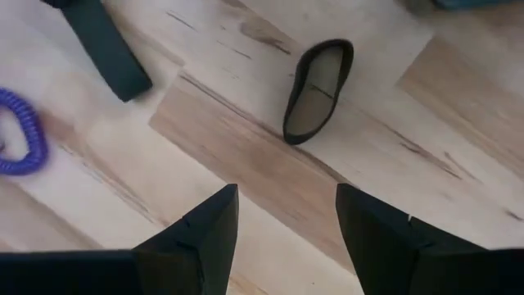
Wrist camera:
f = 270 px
Q1. Align with the small blue coil: left or right?
A1. left

